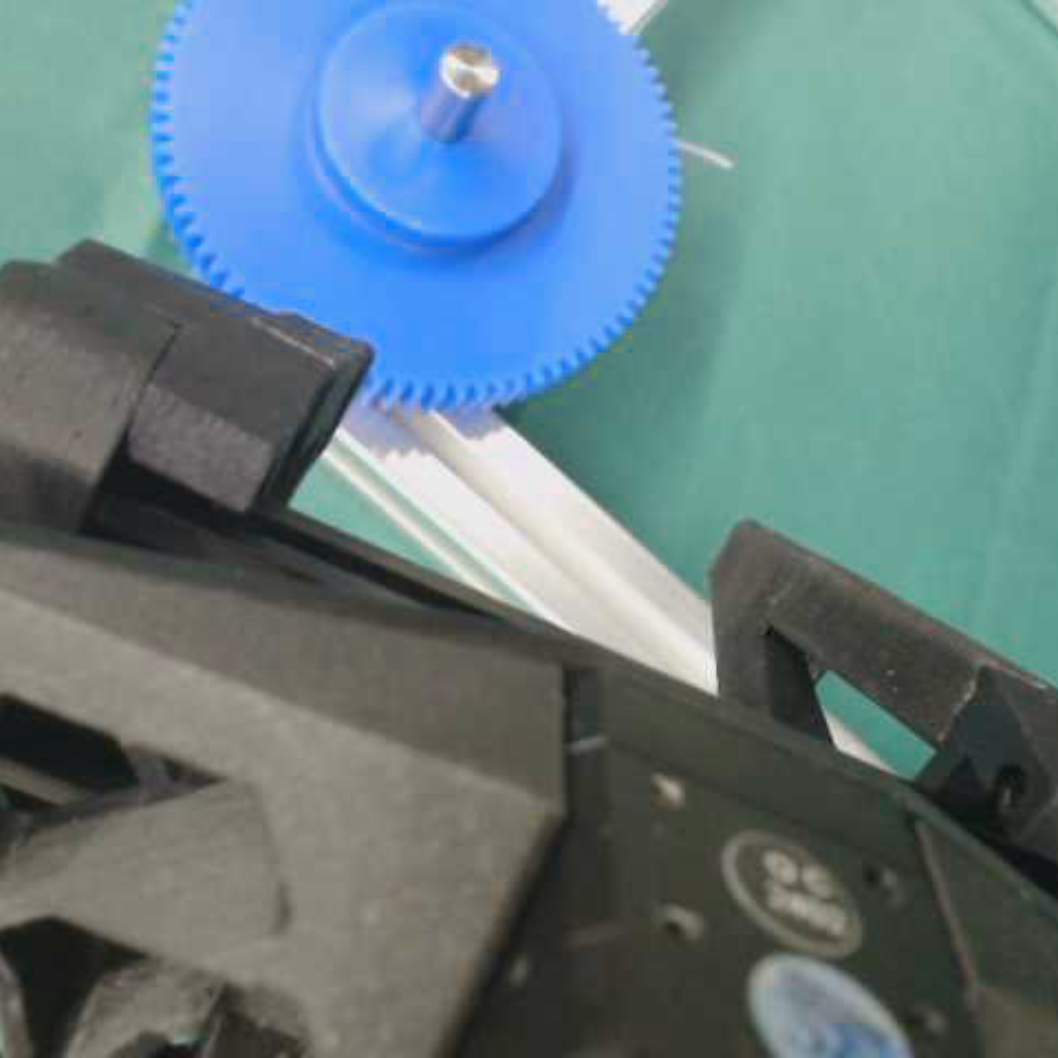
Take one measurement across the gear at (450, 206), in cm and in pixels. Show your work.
Actual span ≈ 11.6 cm
Opposite edges: (164, 206), (679, 206)
Span in pixels = 679 − 164 = 515 px
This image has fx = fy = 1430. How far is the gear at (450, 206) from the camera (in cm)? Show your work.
Depth = focal length × actual span ÷ span in pixels = 1430 × 11.6 ÷ 515 = 32.2 cm
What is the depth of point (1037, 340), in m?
0.376
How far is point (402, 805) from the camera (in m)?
0.088
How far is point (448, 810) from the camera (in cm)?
8.7
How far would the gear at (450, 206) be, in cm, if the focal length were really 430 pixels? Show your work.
Depth = focal length × actual span ÷ span in pixels = 430 × 11.6 ÷ 515 = 9.7 cm
